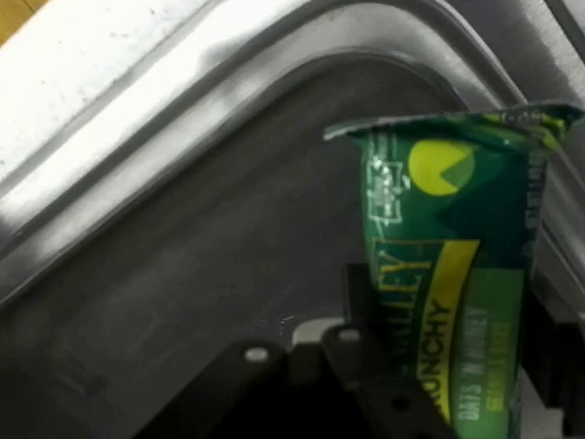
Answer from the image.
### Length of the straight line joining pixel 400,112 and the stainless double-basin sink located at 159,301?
Approx. 254 mm

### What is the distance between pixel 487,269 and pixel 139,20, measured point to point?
Approx. 178 mm

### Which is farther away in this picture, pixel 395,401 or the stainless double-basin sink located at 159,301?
The stainless double-basin sink located at 159,301

